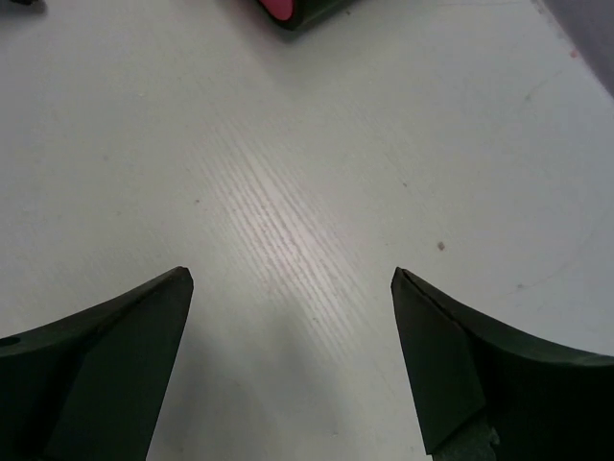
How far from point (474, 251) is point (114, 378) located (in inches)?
10.81

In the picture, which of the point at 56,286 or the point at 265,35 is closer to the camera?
the point at 56,286

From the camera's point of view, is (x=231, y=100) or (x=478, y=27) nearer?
(x=231, y=100)

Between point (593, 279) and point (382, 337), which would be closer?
point (382, 337)

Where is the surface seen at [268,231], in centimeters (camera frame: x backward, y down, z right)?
(-27.3, -0.3, -2.8)

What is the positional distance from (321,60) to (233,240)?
0.162 metres

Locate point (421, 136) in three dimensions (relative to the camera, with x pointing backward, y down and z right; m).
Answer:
(-0.306, -0.081, 0.093)

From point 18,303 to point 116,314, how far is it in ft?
0.661

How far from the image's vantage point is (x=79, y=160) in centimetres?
26.0

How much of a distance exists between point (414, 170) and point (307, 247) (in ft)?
0.354

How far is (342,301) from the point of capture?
0.274m

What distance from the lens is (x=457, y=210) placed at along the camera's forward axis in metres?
0.301

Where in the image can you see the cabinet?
(293, 12)

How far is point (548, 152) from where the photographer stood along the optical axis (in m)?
0.324

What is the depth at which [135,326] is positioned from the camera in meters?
0.102

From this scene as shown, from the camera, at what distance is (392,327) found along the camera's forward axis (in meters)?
0.277

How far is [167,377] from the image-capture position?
124 millimetres

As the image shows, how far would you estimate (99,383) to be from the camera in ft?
0.278
